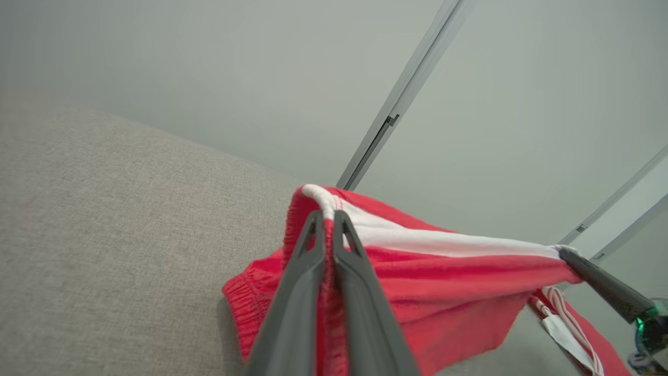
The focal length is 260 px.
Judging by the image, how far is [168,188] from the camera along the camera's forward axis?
9.88 inches

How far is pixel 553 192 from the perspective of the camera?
929 millimetres

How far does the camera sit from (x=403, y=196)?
2.755 feet

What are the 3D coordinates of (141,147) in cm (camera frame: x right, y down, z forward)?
(-22.6, -6.1, 29.4)

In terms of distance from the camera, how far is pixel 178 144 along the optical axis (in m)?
0.337

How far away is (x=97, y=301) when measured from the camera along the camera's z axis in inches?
5.78

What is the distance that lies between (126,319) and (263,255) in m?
0.109

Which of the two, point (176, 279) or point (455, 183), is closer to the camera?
point (176, 279)

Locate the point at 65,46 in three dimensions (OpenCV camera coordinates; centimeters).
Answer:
(-53.5, -30.4, 47.1)

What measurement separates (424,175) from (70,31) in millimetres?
908

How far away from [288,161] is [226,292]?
54.5cm

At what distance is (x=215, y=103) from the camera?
1.920 ft

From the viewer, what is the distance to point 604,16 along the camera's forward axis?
611mm

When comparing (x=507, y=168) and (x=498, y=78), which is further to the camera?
(x=507, y=168)

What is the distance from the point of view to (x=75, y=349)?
12.5 centimetres

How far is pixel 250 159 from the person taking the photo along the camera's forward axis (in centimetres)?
67.5

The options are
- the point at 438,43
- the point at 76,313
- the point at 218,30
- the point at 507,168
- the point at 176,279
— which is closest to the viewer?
the point at 76,313

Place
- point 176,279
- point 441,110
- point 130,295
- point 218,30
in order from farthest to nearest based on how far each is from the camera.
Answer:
point 441,110 > point 218,30 > point 176,279 > point 130,295

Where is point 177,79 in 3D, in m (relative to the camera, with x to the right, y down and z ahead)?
(-0.341, -0.259, 0.544)

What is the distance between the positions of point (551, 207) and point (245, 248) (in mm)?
1182

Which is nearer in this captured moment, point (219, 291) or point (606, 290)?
point (219, 291)

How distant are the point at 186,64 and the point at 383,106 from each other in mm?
461

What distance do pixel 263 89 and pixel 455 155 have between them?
1.914 feet
